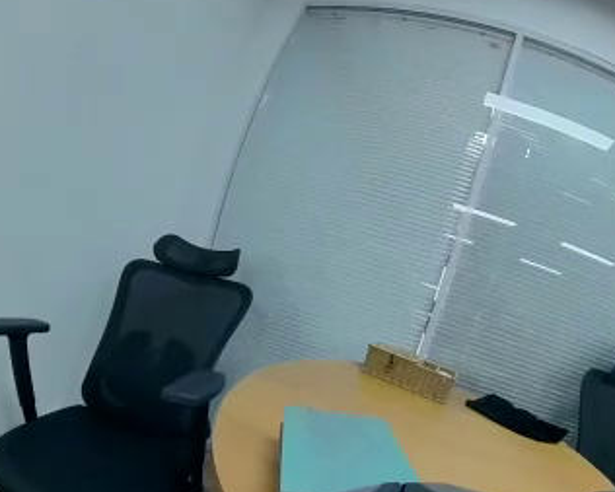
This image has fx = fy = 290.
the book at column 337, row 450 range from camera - 30 centimetres
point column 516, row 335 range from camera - 86 centimetres
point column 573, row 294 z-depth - 81 centimetres
